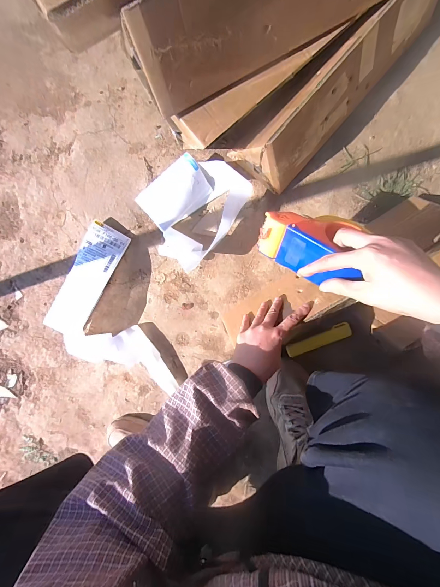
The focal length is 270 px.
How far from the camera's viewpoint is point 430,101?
0.56m

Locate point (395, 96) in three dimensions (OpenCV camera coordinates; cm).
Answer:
(35.4, -39.8, 54.9)

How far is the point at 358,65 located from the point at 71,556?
75.8cm

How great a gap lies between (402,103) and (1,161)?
2.661 ft

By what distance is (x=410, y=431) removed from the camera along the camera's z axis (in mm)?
179

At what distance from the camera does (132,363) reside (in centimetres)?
60.1

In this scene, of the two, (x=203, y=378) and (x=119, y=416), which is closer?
(x=203, y=378)

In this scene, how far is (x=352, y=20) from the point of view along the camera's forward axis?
42.2cm

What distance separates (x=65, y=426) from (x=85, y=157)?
592mm

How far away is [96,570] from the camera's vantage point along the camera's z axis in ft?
0.79

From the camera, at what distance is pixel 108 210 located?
21.13 inches

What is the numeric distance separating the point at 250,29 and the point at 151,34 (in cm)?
13.9

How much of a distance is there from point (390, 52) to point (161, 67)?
17.23 inches

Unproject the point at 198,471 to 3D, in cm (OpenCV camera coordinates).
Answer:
(-2.5, 21.4, 32.8)

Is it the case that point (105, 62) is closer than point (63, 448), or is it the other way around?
point (105, 62)

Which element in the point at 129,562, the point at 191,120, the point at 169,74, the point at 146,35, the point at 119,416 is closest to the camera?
the point at 129,562

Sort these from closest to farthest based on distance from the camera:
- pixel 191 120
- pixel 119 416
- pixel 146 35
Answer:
pixel 146 35, pixel 191 120, pixel 119 416

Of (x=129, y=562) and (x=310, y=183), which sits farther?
(x=310, y=183)

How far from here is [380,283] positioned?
0.29 m

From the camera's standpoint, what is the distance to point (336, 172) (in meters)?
0.55

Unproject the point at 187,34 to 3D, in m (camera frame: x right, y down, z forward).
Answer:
(-0.040, -0.319, 0.335)

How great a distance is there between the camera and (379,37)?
44.7 centimetres

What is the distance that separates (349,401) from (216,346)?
0.38 m
